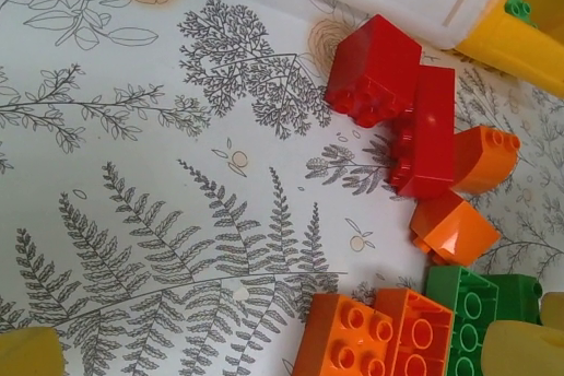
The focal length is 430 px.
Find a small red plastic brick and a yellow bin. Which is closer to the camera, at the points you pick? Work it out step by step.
Small red plastic brick: pixel (371, 89), depth ≈ 19.9 cm
Yellow bin: pixel (557, 55), depth ≈ 26.8 cm
Compare the depths: 19.9 < 26.8
Closer to the camera: small red plastic brick
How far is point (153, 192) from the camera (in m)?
0.17
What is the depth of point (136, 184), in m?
0.17
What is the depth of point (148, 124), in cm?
17.3
